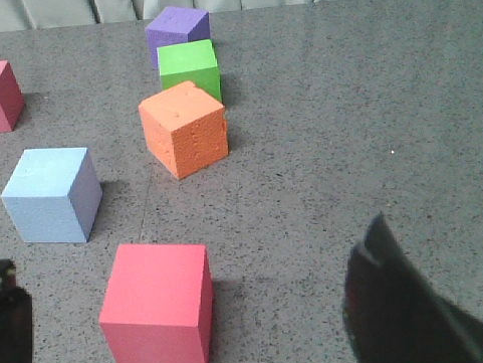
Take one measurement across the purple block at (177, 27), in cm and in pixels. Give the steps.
Actual size: about 8.2 cm
Edge pixels: (148, 44), (207, 12)
Apparent size = sqrt((207 - 148)^2 + (44 - 12)^2) = 67 px
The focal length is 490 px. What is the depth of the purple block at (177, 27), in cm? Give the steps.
Depth = focal length * actual size / apparent size = 490 * 8.2 / 67 = 60.0 cm
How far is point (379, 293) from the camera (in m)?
0.098
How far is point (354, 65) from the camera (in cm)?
58.2
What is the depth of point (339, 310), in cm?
35.2
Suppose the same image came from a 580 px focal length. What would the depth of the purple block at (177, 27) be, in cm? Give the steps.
Depth = focal length * actual size / apparent size = 580 * 8.2 / 67 = 71.0 cm
